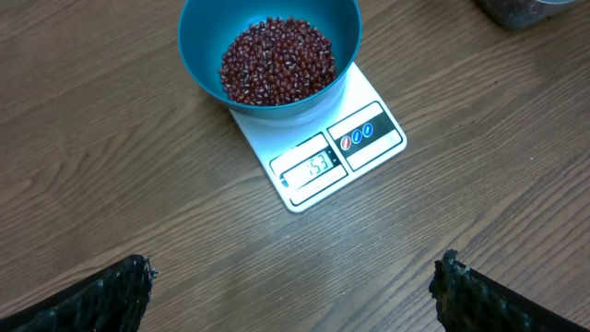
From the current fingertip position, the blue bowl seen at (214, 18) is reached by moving 85 millimeters left, 74 millimeters up and 272 millimeters forward.
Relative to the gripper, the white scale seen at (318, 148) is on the right.
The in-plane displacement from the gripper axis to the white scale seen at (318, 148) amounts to 24 millimeters right and 52 millimeters down.
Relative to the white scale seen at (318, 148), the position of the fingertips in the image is lower.
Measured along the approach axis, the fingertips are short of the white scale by 230 millimeters.
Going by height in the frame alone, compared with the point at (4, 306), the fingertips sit higher.
